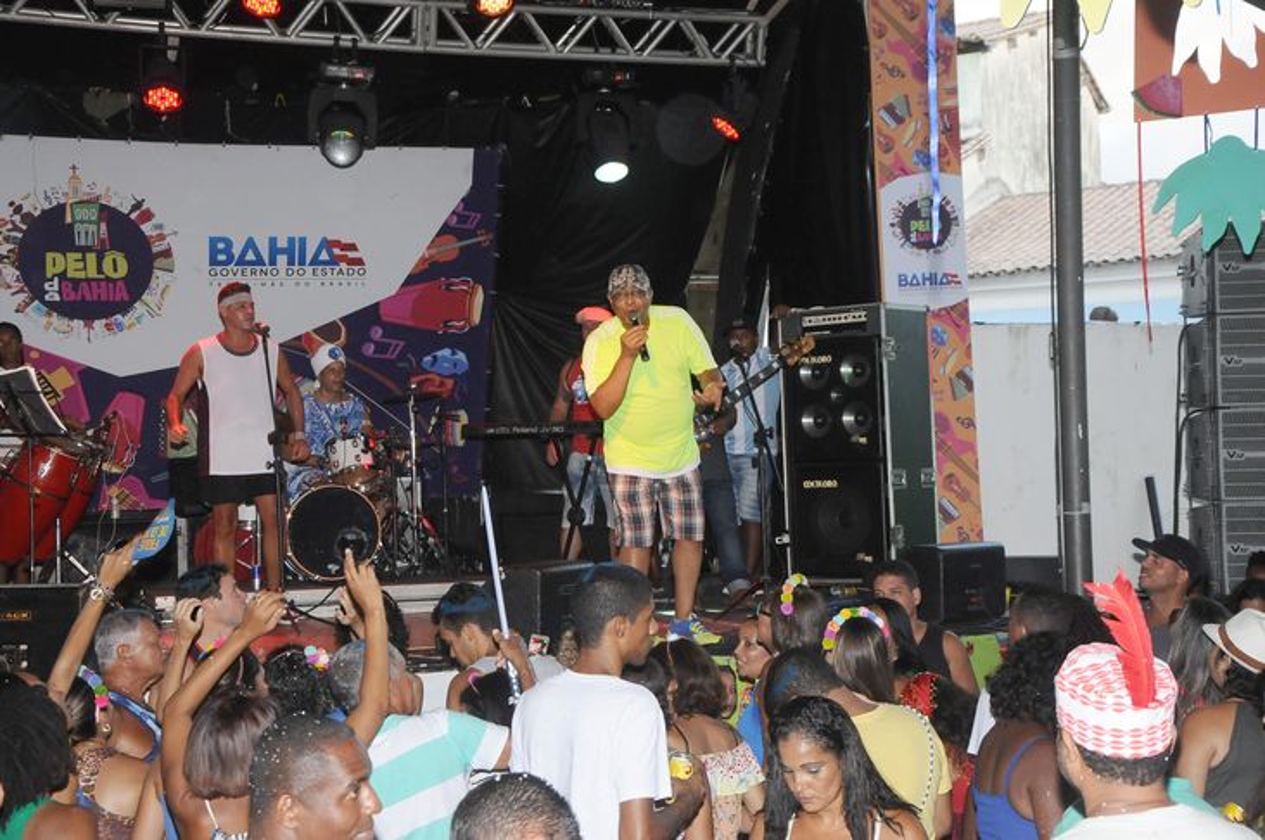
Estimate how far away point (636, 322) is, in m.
9.275
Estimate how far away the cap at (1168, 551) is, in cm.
740.0
